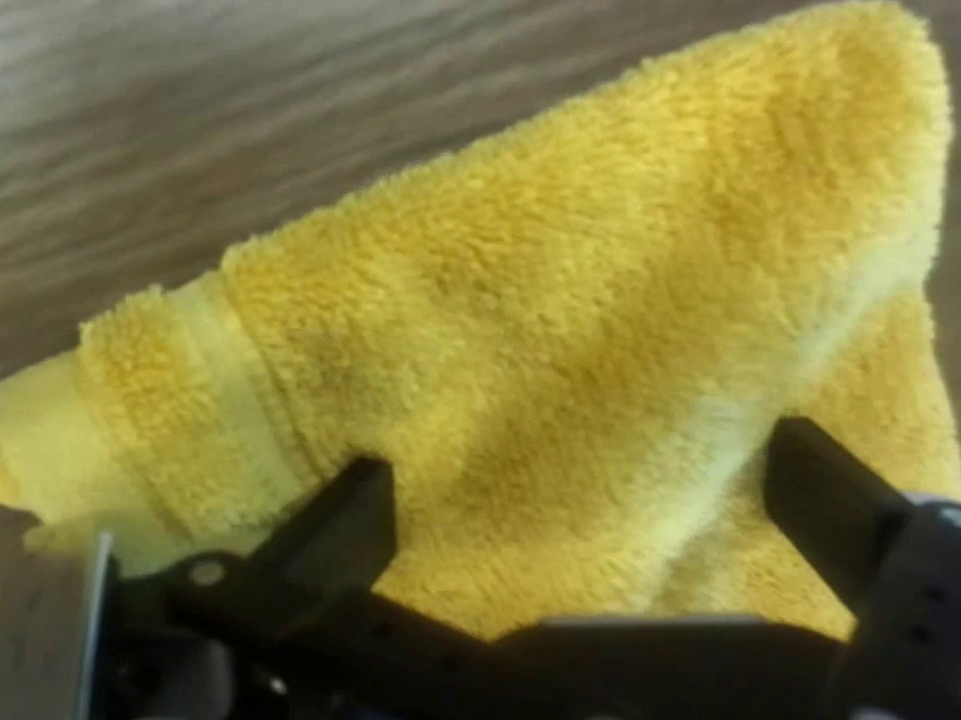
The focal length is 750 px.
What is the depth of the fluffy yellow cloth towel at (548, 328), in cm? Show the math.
Physical size ≈ 15.5 cm
Endpoints: (77, 346), (929, 314)
Size in the image = √((929 - 77)² + (346 - 314)²) = 853 px
Depth = focal length × physical size / size in the image = 750 × 15.5 / 853 = 13.6 cm
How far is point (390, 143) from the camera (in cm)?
13.8
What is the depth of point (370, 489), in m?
0.13
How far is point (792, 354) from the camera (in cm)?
13.8
